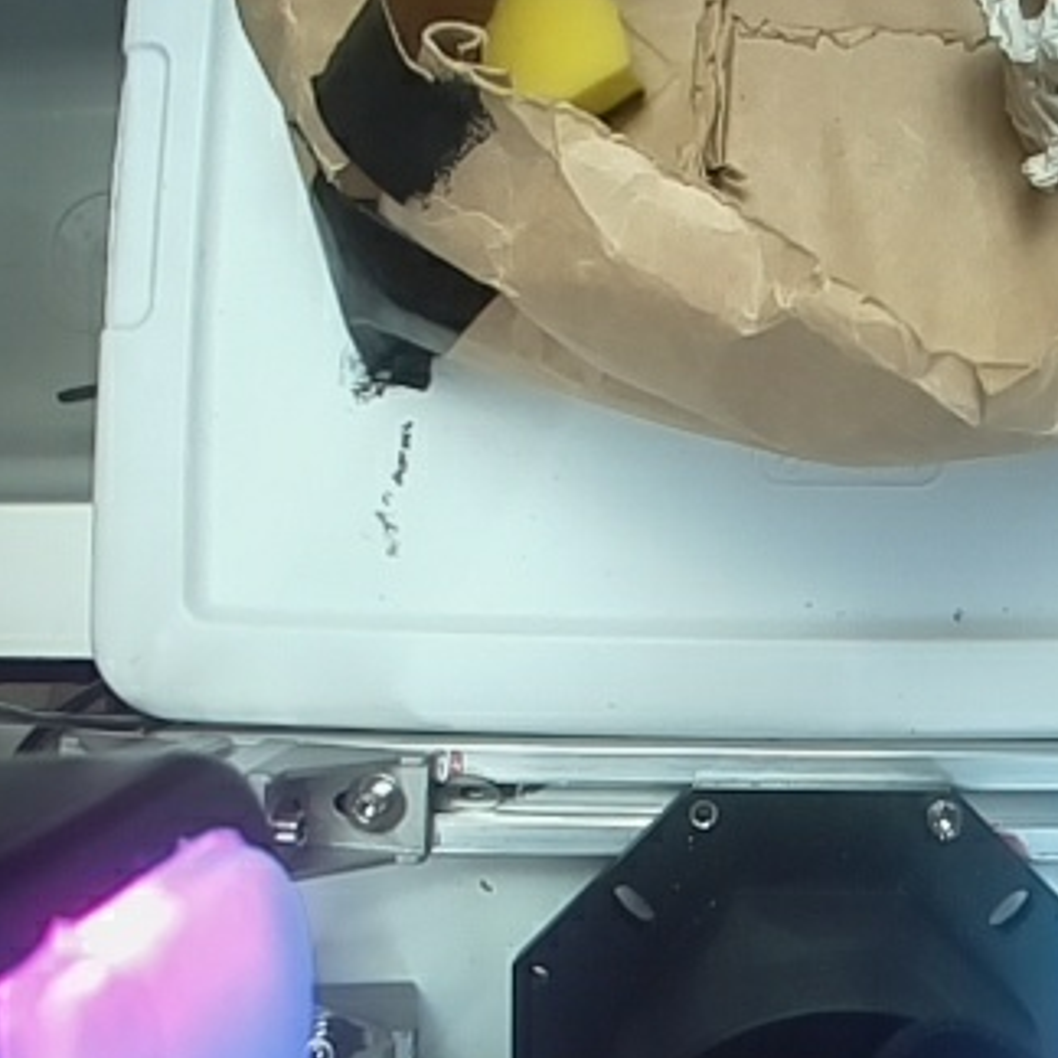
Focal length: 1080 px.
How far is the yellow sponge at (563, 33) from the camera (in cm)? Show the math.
Physical size: about 3.7 cm
Opposite edges: (495, 7), (635, 62)
Apparent size = sqrt((635 - 495)^2 + (62 - 7)^2) = 150 px
Depth = focal length * physical size / apparent size = 1080 * 3.7 / 150 = 26.6 cm
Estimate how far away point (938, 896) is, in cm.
26.2
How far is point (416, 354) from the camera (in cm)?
29.2
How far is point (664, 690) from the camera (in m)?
0.285
